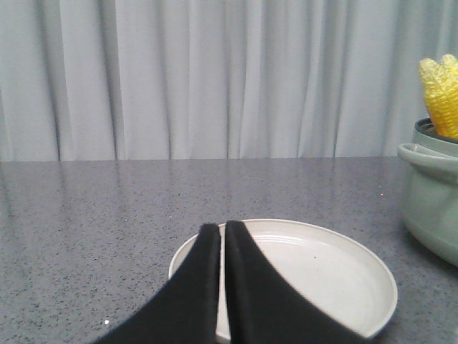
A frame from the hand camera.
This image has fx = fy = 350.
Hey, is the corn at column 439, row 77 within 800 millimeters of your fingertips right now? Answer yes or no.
Yes

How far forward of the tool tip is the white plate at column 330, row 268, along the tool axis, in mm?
The white plate at column 330, row 268 is 186 millimeters ahead.

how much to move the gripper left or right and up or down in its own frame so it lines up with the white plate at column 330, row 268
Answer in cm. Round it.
Move 11 centimeters to the right and 16 centimeters down.

